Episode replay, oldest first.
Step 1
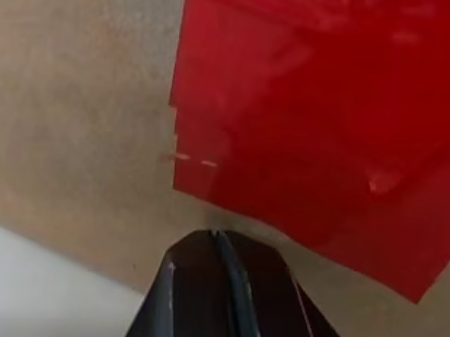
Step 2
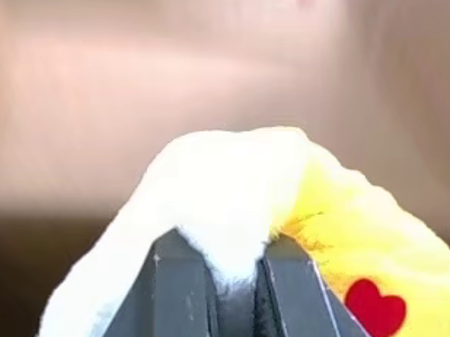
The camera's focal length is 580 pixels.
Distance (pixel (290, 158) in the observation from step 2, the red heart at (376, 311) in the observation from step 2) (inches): 1.3
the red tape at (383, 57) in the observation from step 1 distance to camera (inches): 2.6
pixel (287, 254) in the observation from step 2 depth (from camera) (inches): 3.1
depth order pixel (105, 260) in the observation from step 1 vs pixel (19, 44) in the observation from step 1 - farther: pixel (105, 260) in the observation from step 1
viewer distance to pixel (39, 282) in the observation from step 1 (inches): 4.4
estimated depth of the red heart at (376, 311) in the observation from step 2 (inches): 4.1
